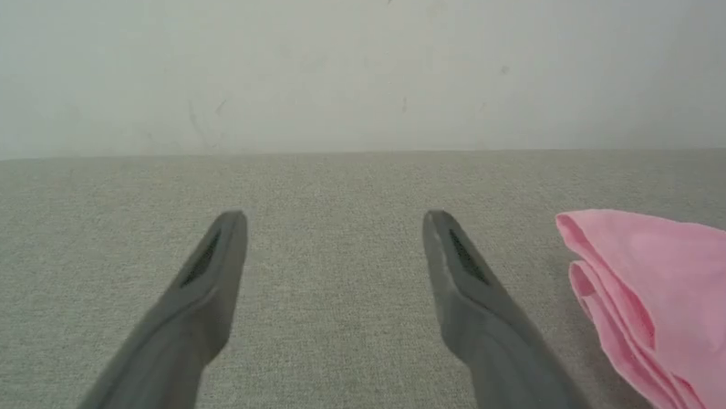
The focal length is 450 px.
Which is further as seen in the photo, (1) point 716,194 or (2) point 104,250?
(1) point 716,194

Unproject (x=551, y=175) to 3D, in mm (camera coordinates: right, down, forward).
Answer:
(166, -26, 397)

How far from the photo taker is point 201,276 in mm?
83

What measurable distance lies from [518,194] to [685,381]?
0.192m

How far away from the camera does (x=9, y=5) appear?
457 millimetres

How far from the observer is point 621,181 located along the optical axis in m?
0.392

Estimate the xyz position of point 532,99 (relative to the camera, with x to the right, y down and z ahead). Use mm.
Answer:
(224, -140, 594)

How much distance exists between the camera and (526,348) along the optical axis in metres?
0.072

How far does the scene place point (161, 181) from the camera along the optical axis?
36.3cm

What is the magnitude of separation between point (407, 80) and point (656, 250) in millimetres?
377

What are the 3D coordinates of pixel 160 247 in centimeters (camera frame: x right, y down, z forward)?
(-13.0, 2.8, 28.3)

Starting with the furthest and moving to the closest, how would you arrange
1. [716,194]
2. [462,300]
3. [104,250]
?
[716,194] > [104,250] > [462,300]

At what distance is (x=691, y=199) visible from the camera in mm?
367

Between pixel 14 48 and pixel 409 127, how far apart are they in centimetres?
47.8

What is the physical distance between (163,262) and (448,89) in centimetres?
42.2

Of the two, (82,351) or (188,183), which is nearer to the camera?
(82,351)

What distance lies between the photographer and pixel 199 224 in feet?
1.006

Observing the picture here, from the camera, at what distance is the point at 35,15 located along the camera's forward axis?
1.528 feet

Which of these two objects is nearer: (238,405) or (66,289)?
(238,405)

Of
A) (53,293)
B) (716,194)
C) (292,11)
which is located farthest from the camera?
(292,11)

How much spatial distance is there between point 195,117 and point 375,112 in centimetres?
22.8

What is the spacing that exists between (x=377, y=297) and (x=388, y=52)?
0.372 m

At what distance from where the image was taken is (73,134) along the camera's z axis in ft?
1.799
